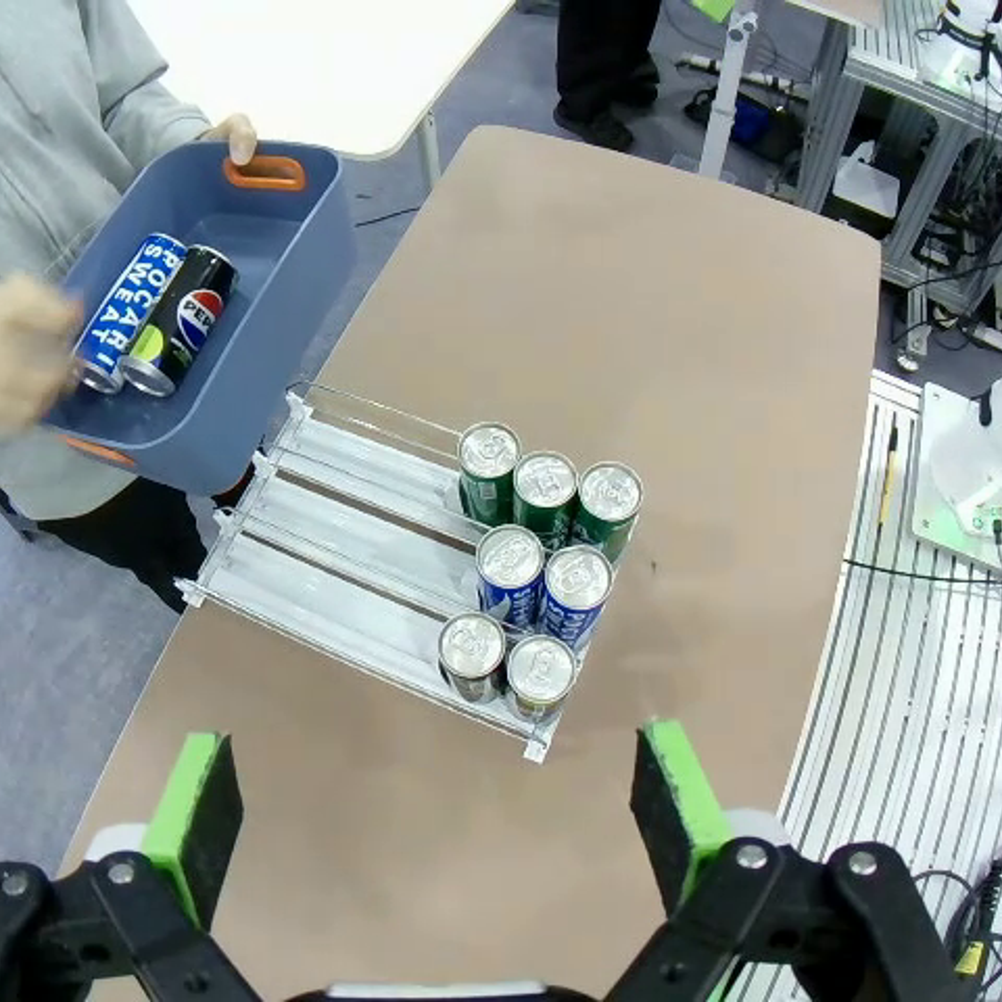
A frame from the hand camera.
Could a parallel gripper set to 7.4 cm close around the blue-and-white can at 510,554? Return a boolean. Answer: True
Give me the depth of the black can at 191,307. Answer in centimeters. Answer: 56.1 cm.
